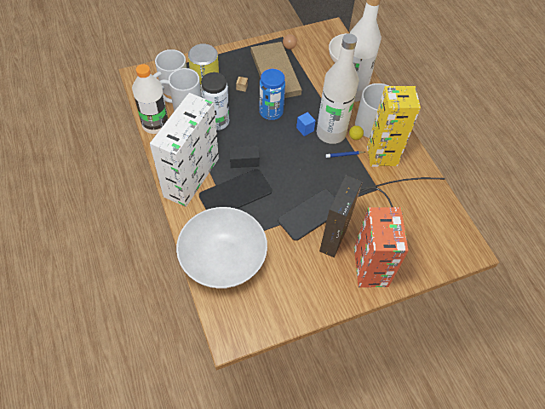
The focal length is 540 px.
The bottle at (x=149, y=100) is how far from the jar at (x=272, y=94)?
0.29 meters

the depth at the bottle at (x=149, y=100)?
1.25 meters

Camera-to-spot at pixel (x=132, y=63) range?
2.49 meters

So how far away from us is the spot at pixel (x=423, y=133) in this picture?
2.33 meters

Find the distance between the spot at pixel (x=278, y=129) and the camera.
1.37 meters

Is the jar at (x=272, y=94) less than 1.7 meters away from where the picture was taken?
Yes

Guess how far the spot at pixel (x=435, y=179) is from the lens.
1.30 meters

